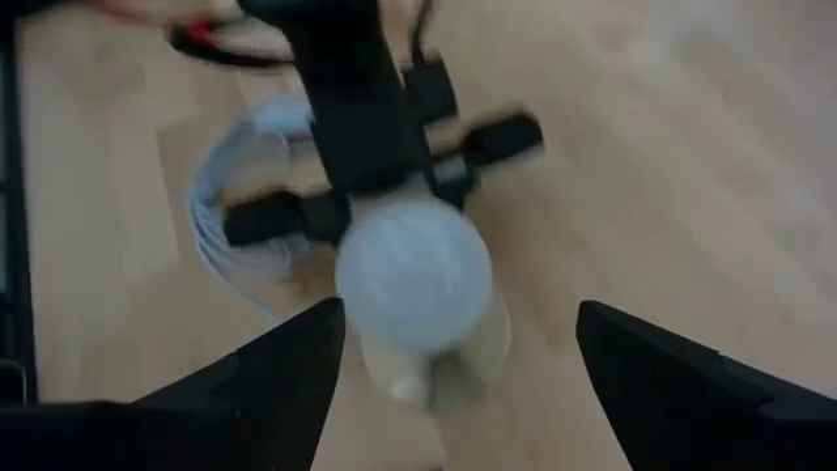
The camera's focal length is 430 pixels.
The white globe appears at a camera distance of 15.6 cm.
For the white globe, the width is 5.8 cm.
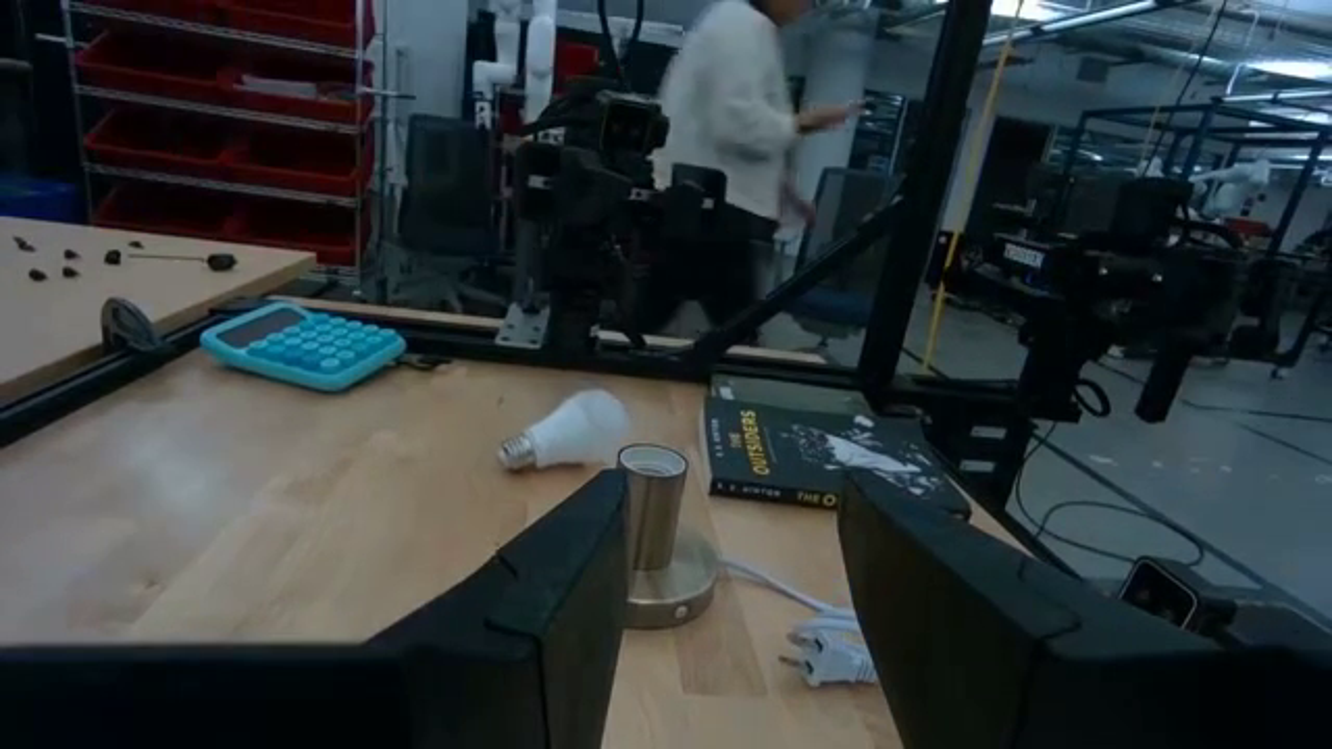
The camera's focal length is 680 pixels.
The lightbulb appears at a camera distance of 51.1 cm.
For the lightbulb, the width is 4.3 cm.
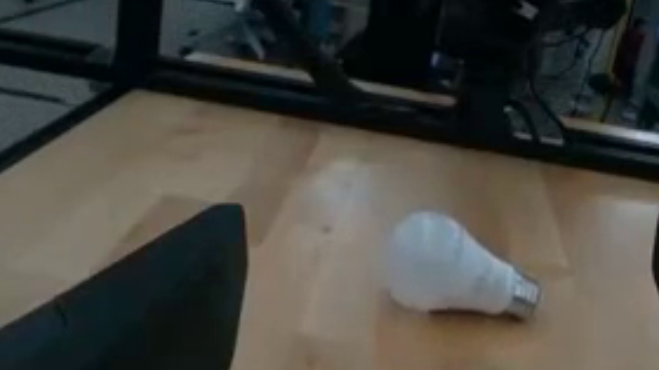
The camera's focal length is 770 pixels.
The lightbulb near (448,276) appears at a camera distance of 45.3 cm.
